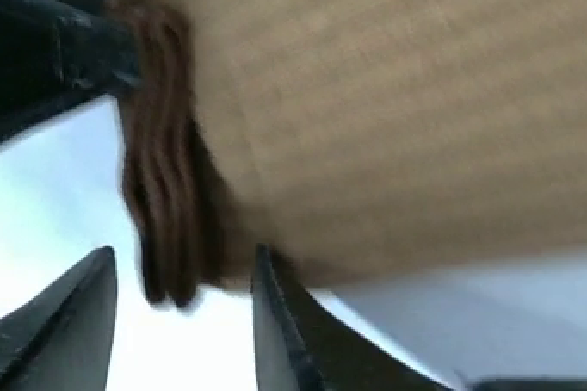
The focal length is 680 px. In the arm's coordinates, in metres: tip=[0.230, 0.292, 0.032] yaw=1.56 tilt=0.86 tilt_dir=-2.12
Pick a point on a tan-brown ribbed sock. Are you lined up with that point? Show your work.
Tan-brown ribbed sock: at (465, 23)
Spot straight below the gripper: (200, 258)
Offset right in the picture ~ 0.044 m
Offset up in the picture ~ 0.057 m
Picture right, in the arm's axes = (cos(yaw), sin(yaw)) = (cos(1.56), sin(1.56)) = (0.011, 1.000)
Picture up, in the arm's axes = (-sin(yaw), cos(yaw)) = (-1.000, 0.011)
Move = offset right * picture right + offset up * picture up = 0.044 * (0.011, 1.000) + 0.057 * (-1.000, 0.011) = (-0.057, 0.045) m
Goal = tip + move = (0.230, 0.292) + (-0.057, 0.045) = (0.173, 0.337) m
Distance to move = sqrt((-0.057)**2 + 0.045**2) = 0.073 m
Lined up (within 0.02 m)? 0.073 >= 0.02, so no
